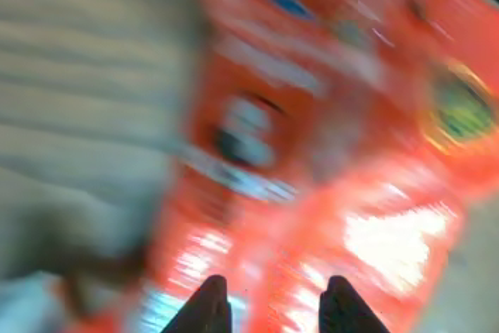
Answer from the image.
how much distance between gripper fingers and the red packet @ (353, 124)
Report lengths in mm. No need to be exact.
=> about 62 mm
